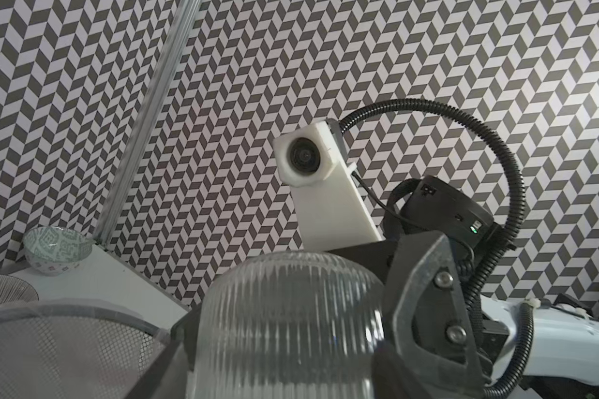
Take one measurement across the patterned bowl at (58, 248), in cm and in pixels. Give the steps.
True size ~ 9.2 cm
Edges: (58, 227), (58, 274)
Apparent size = 274 - 227 = 47 px
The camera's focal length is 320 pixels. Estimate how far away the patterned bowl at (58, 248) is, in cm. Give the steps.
Distance = focal length * true size / apparent size = 320 * 9.2 / 47 = 62.6 cm
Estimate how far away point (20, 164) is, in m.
0.531
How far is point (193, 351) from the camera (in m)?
0.124
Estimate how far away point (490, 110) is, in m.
0.606
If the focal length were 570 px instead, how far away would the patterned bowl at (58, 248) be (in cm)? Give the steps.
Distance = focal length * true size / apparent size = 570 * 9.2 / 47 = 111.6 cm
